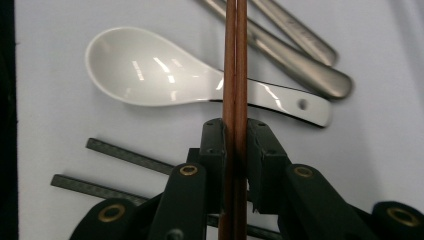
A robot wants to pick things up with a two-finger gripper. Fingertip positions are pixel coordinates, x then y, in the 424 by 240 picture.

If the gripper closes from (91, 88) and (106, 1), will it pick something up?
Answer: No

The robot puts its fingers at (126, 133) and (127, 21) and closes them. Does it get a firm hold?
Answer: Yes

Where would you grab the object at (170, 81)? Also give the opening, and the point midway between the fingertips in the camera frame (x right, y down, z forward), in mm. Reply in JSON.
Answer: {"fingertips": [[160, 129], [166, 24]], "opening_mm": 64, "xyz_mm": [-28, -26, 126]}

